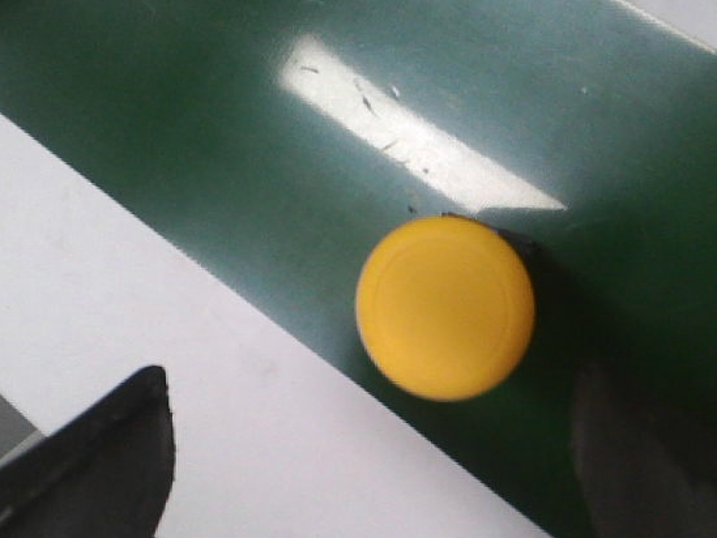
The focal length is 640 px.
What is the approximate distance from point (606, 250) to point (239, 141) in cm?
12.8

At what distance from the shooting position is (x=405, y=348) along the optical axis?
132 mm

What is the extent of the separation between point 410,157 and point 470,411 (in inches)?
3.36

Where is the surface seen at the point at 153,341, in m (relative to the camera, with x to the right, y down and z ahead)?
(-0.100, 0.035, 0.319)

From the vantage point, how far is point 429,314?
13.1cm

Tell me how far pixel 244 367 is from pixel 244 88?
13.8 centimetres

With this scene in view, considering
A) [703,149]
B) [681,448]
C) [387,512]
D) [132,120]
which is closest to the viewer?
[681,448]

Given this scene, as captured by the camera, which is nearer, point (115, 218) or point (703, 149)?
point (703, 149)

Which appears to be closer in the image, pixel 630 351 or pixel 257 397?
pixel 630 351

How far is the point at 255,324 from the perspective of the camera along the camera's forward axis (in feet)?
1.001

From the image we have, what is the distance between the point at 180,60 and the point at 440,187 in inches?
4.18

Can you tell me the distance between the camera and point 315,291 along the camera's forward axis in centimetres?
22.2

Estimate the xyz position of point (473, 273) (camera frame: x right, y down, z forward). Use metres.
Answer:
(0.023, 0.001, 0.129)

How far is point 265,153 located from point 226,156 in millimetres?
15

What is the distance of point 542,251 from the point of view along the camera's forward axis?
0.202 meters

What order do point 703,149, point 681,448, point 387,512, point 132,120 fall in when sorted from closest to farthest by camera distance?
point 681,448
point 703,149
point 132,120
point 387,512

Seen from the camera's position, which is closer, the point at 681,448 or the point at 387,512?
the point at 681,448

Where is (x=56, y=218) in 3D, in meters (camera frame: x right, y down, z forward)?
(-0.153, -0.026, 0.330)

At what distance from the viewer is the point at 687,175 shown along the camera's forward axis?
7.46 inches

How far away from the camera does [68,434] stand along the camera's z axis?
9.2 cm

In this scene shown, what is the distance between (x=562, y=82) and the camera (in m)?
0.198

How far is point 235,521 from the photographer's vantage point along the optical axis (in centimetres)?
31.2

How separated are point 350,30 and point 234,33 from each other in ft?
0.141
